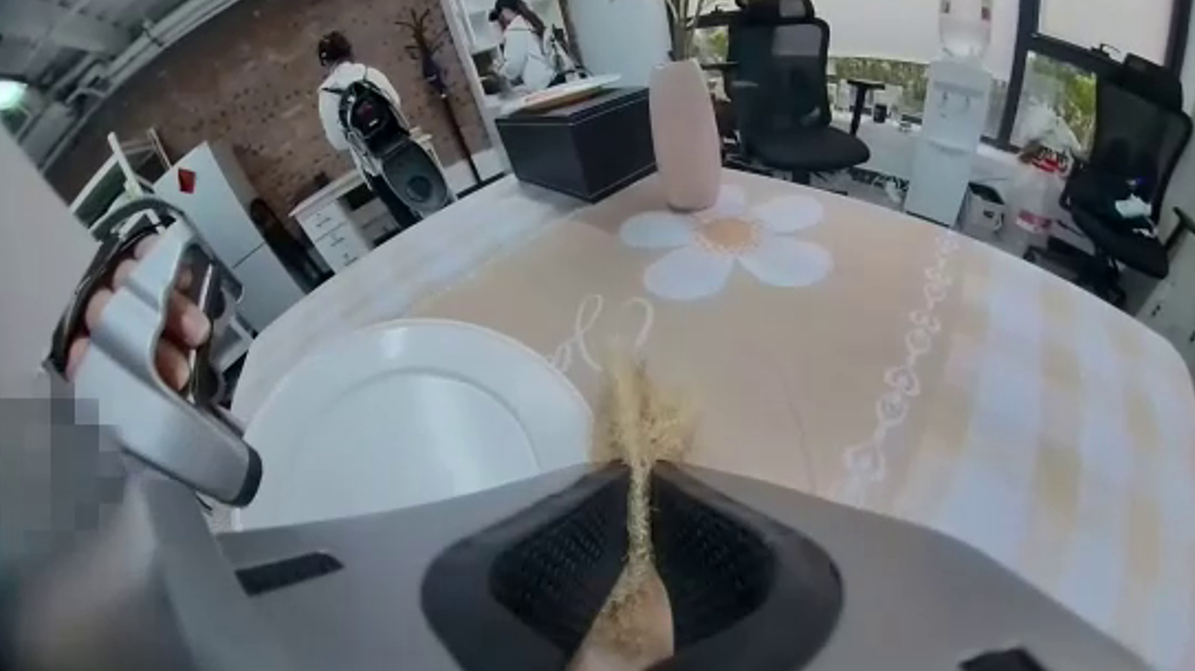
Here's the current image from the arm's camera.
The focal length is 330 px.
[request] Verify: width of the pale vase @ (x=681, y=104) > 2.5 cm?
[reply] yes
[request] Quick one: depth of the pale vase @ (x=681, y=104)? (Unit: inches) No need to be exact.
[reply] approximately 9 in
